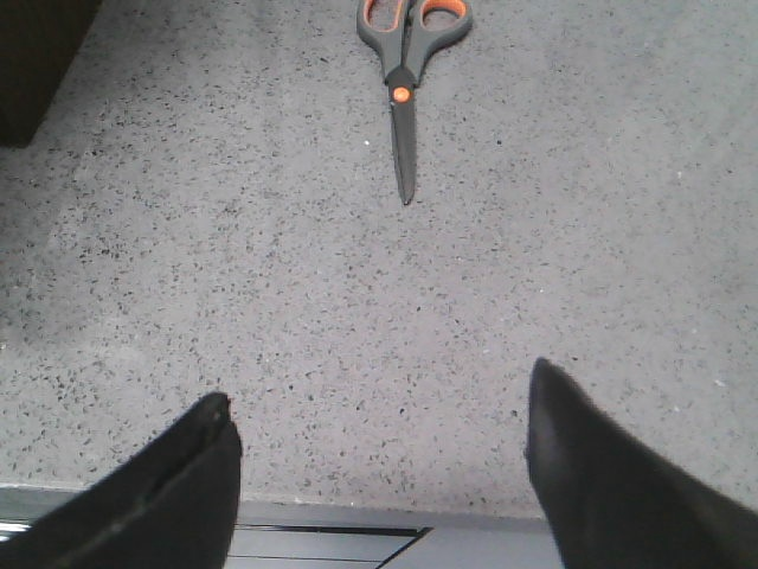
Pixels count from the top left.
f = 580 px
Getting the TCP in line with the scissors located at [404, 46] takes one centimetre to the right and seven centimetres up.
The camera depth at the scissors located at [404, 46] is thirty-nine centimetres.
